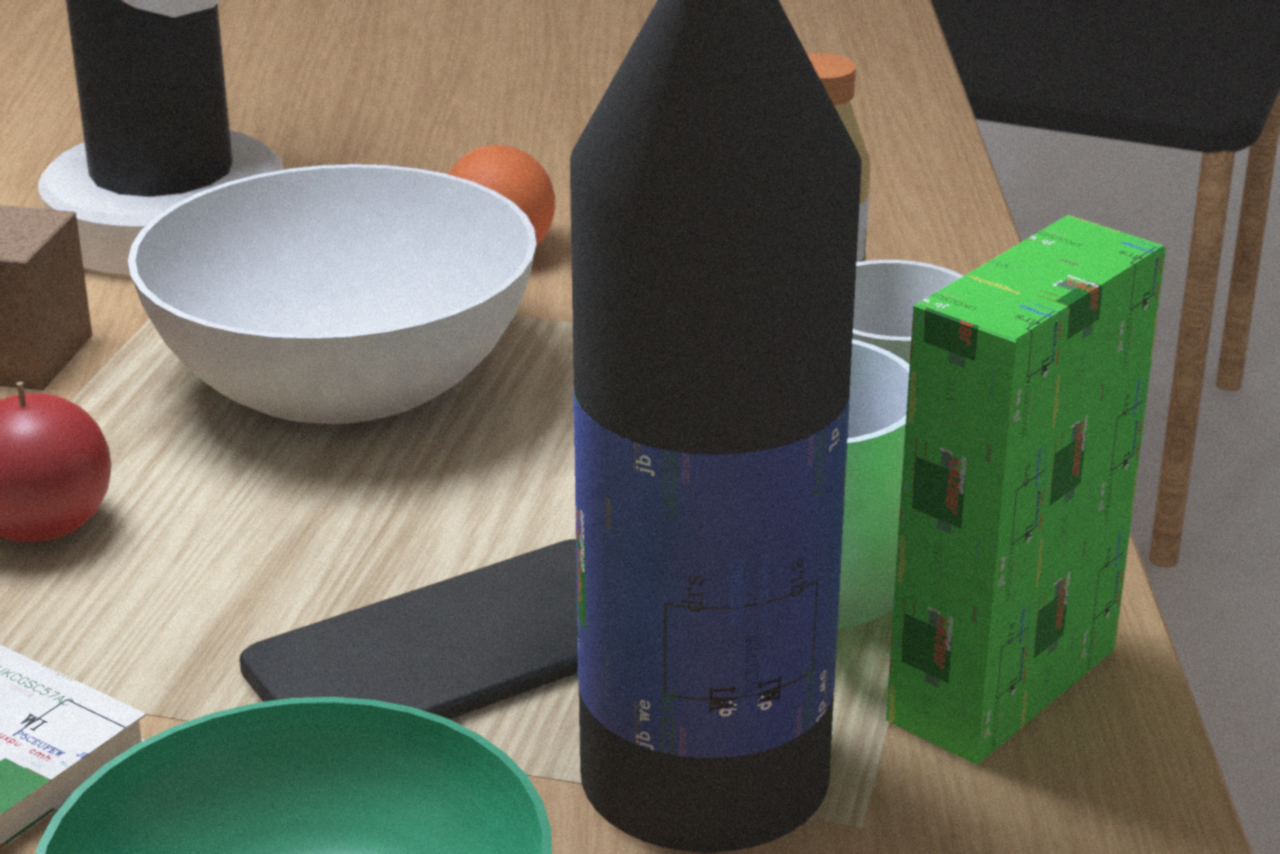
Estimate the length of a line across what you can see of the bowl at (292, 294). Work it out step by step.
True size ≈ 16.5 cm
Edges: (138, 294), (523, 294)
Size in pixels = 523 − 138 = 385 px
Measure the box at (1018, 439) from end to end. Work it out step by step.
True size ≈ 18.9 cm
Edges: (978, 763), (1045, 228)
Size in pixels = √((1045 − 978)² + (763 − 228)²) = 539 px
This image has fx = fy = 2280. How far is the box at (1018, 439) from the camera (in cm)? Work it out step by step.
Distance from the camera = focal length × true size ÷ size in pixels = 2280 × 18.9 ÷ 539 = 79.9 cm
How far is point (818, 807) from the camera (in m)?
0.784
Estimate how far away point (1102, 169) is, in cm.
303.7
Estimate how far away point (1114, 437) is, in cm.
80.0
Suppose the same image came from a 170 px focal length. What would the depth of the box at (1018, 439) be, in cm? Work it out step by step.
Distance from the camera = focal length × true size ÷ size in pixels = 170 × 18.9 ÷ 539 = 6.0 cm
